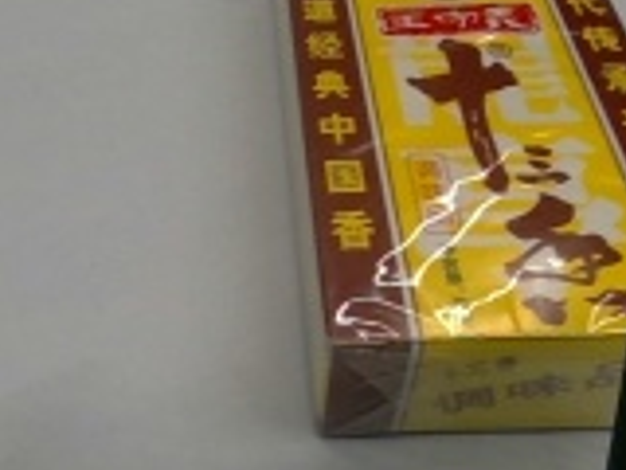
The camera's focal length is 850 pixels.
What's the distance between the box at x=506, y=142 and point x=138, y=468 (inches)? Round it.
3
What's the distance to point x=393, y=334 from the camera position (inches)? Round it.
4
At what distance from the camera does the box at x=506, y=142 appear (inches)? Round it.
5
What's the distance from my viewpoint to point x=342, y=268 (inches)? Round it.
5
At what distance from the camera does point x=350, y=13 appear (inches)? Round it.
6
From the camera, how far is point x=107, y=330 (inches)? Round it.
5
